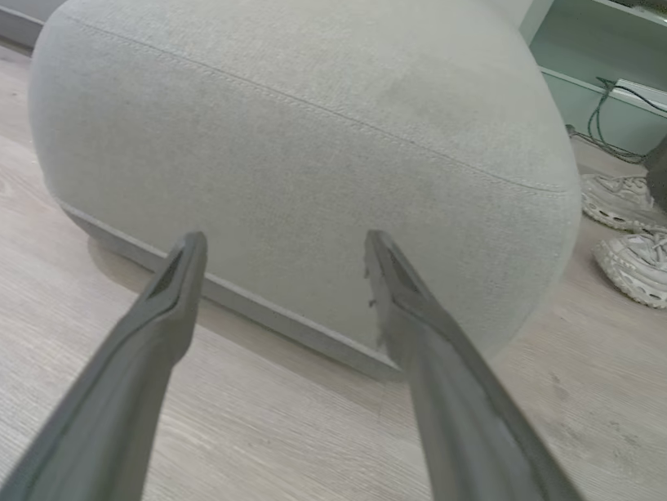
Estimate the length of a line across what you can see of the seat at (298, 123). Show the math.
Physical size ≈ 54.6 cm
Endpoints: (58, 7), (570, 255)
Apparent size = √((570 - 58)² + (255 - 7)²) = 569 px
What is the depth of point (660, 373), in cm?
64.4
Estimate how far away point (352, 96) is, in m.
0.342
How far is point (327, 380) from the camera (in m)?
0.521
